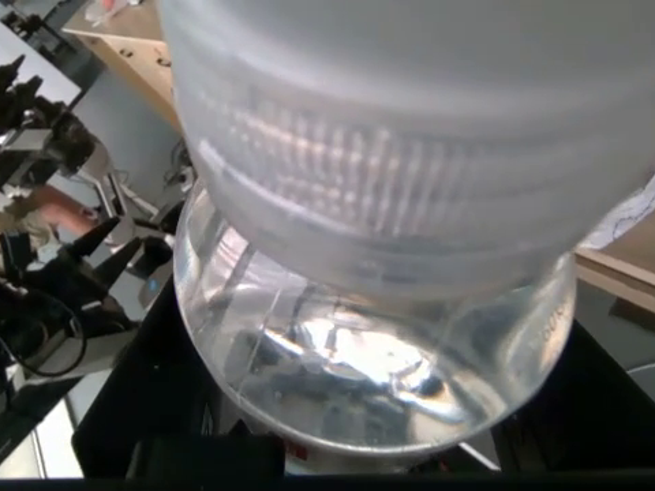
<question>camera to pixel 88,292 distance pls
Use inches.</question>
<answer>Roughly 21.3 in.</answer>
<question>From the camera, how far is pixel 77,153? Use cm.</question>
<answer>Its depth is about 134.3 cm.</answer>
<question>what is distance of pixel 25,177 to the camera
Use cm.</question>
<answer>That's 142.8 cm.</answer>
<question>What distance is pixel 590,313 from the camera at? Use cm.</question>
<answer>104.9 cm, roughly.</answer>
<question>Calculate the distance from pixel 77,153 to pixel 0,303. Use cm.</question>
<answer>101.5 cm</answer>
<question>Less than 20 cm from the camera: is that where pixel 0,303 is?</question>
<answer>no</answer>
